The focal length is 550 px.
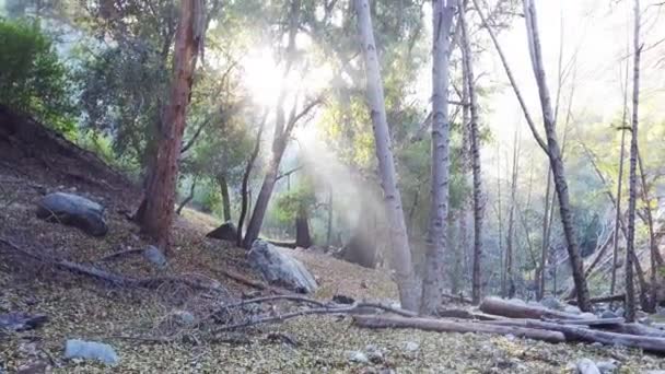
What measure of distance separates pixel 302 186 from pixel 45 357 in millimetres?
12279

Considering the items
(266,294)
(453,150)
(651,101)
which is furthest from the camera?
(453,150)

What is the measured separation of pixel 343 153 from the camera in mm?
12414

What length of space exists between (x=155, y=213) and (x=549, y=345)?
4612mm

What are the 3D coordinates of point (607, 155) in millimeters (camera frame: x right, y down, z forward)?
(6091, -690, 12234)

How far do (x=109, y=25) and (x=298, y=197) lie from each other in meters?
7.15

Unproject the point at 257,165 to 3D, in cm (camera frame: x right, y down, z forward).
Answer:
(-188, -54, 1387)

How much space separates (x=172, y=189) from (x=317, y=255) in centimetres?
785

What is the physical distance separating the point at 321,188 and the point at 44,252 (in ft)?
34.5

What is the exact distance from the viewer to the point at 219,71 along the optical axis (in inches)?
386

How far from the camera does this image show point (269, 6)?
9328mm

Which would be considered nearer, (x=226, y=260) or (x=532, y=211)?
(x=226, y=260)

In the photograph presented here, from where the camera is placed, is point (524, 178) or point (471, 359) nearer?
point (471, 359)

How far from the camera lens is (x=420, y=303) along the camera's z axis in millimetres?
5031

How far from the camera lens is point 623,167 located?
11.3 meters

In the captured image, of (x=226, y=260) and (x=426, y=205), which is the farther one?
(x=426, y=205)

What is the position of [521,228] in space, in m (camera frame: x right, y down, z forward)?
(7.85, 1.71, 22.98)

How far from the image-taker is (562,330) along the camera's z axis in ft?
13.0

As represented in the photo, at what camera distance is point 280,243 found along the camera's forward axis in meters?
15.7

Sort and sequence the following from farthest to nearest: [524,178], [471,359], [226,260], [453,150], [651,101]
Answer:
[524,178], [453,150], [651,101], [226,260], [471,359]

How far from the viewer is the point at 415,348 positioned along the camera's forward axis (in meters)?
3.66

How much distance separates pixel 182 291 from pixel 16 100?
609 cm

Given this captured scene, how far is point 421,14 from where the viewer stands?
10.9 meters
